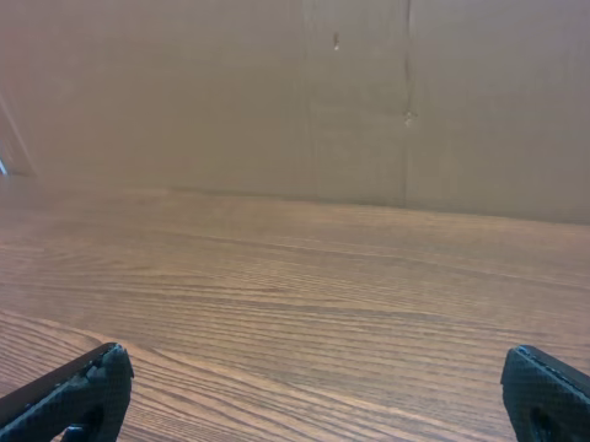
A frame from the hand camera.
Give me the direct distance from the spot at (454, 238) to the spot at (225, 242). I need it in metres. Round it.
Answer: 0.31 meters.
Give me the direct distance from the spot at (38, 214) to the spot at (167, 42). I need it in metres. Round it.
Answer: 0.37 meters.
Give me the direct distance from the spot at (127, 160) to the spot at (464, 300). I need it in metres. Round it.
Answer: 0.67 meters.
